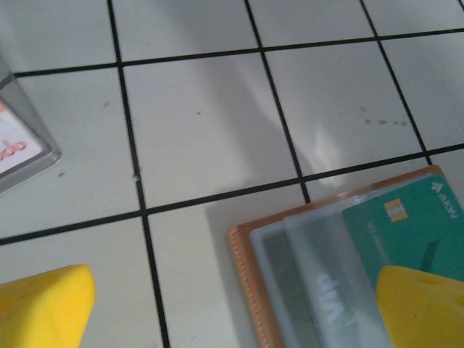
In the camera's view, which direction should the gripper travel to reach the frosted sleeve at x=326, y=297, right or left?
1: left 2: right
2: right
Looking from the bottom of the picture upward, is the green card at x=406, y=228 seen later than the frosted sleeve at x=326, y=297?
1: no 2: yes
2: yes
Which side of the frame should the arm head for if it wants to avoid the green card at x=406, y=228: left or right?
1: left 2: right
1: left
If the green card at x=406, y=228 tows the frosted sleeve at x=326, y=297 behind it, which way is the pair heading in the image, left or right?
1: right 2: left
1: right
